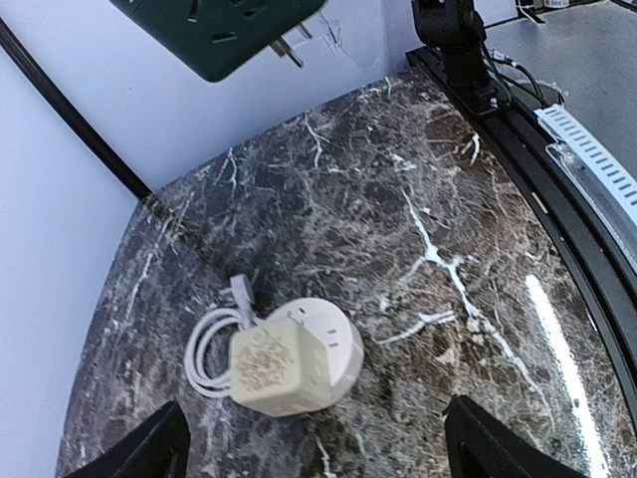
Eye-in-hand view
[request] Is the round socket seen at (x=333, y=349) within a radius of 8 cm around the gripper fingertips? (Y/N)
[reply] N
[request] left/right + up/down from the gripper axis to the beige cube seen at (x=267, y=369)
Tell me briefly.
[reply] It's 3.2 cm left and 7.9 cm down.
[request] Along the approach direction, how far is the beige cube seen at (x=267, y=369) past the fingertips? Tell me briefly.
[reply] I'd say 10.0 cm.
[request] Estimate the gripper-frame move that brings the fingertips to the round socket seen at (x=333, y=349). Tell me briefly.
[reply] Go 1.6 cm right, 10.2 cm down and 14.7 cm forward.
